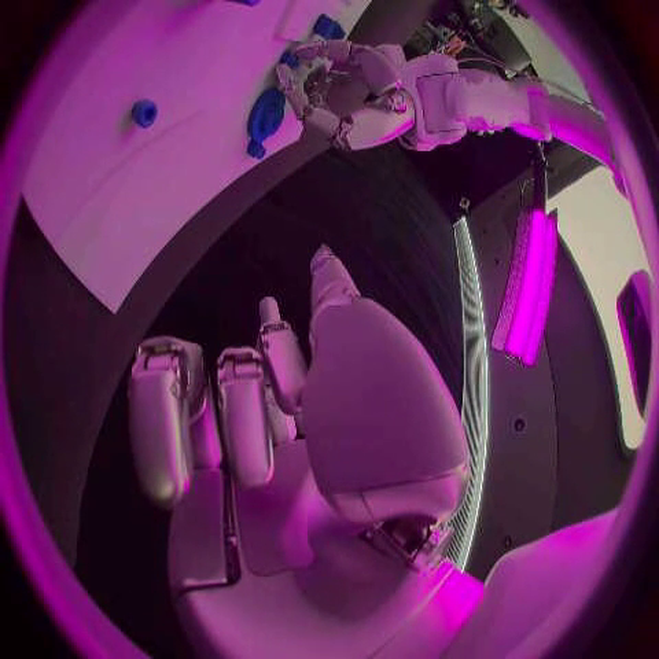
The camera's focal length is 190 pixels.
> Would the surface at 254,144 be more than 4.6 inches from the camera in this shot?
Yep.
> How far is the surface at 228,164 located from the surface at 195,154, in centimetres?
6.7 centimetres.
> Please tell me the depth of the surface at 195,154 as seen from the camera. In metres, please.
0.125 metres.
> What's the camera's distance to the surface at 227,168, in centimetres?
18.7 centimetres.
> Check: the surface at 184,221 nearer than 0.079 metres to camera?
Nope.
